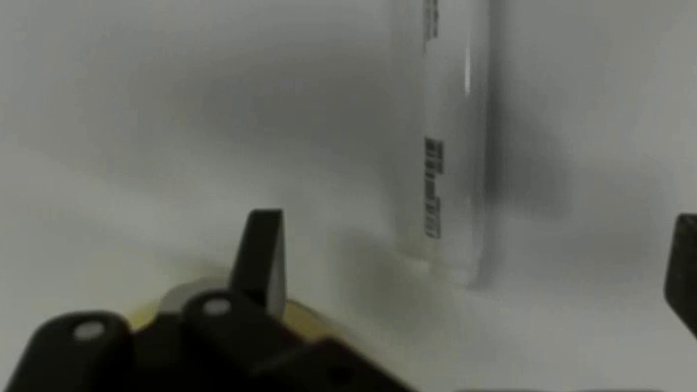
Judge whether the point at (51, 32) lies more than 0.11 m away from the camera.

yep

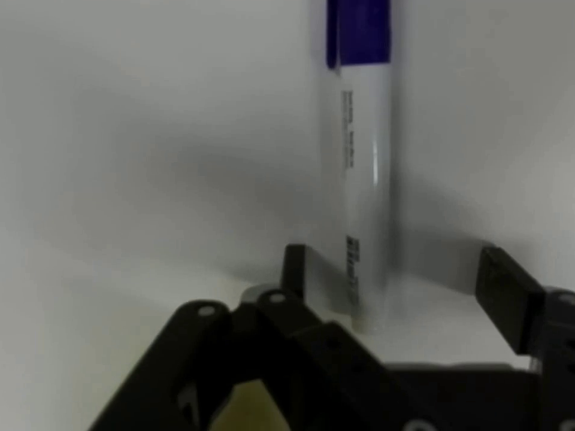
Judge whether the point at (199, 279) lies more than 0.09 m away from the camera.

yep

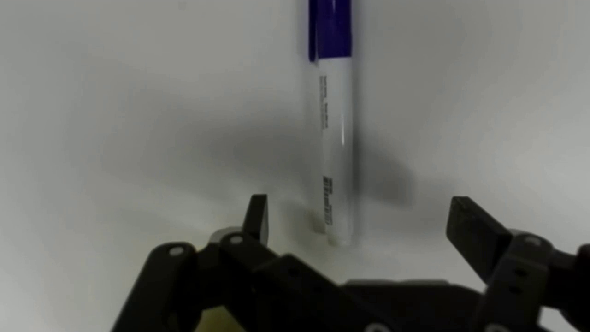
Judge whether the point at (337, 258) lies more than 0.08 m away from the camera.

yep

